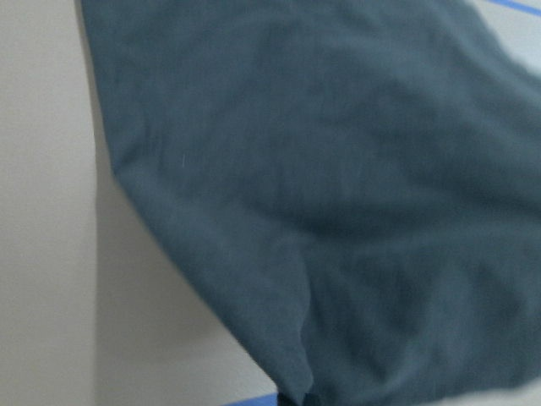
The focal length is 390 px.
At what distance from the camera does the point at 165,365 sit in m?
0.281

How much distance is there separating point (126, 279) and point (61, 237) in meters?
0.052

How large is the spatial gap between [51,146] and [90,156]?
0.025 meters

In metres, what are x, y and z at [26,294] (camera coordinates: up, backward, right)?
(-0.057, -0.251, -0.156)

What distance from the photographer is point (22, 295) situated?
24.9 cm

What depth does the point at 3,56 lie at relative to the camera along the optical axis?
0.872ft

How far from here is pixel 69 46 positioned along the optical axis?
0.283m

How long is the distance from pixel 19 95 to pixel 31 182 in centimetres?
6.1

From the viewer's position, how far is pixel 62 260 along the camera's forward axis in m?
0.263

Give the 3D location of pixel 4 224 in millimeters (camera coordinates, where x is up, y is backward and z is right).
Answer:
(-12, -252, -171)

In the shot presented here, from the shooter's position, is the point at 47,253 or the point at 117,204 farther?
the point at 117,204

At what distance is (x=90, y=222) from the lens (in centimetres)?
27.4

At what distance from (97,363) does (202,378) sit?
0.075 m

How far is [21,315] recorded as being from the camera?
0.247 m

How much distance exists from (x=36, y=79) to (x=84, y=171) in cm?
7.1

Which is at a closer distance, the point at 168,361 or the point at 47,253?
the point at 47,253

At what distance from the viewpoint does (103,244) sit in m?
0.275

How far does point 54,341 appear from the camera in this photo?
25.2 centimetres

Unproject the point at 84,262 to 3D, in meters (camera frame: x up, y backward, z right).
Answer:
(-0.039, -0.268, -0.128)

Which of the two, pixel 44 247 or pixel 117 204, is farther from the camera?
pixel 117 204
